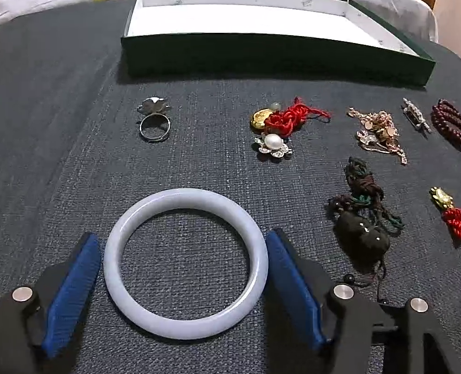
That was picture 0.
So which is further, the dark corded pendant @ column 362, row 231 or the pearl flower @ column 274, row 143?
pearl flower

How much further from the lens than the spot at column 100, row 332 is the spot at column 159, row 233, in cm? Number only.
3.2

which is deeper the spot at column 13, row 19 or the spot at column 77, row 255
spot at column 13, row 19

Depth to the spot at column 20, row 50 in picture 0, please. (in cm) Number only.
24.5

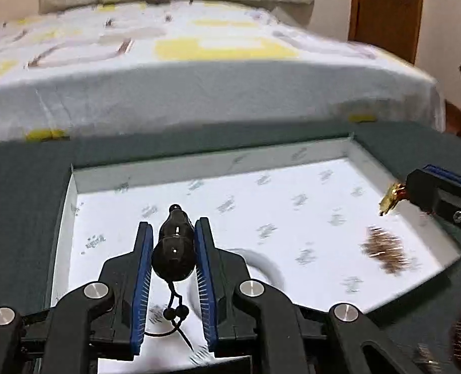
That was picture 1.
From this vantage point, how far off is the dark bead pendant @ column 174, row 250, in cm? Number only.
10.7

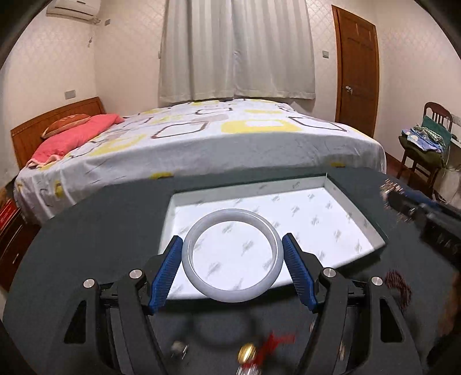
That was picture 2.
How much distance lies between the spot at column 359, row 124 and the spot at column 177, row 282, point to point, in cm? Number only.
263.6

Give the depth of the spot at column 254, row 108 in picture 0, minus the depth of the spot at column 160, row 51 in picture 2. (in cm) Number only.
-112.1

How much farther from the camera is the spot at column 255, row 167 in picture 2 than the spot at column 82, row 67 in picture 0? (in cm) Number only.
29.2

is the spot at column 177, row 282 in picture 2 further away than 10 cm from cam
Yes.

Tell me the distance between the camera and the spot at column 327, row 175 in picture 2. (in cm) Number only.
34.6

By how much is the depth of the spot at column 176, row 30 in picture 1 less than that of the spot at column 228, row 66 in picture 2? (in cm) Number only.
69.7

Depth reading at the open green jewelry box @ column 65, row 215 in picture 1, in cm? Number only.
23.5

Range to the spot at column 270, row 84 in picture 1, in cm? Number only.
48.7

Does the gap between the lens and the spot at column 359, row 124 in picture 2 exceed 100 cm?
Yes.

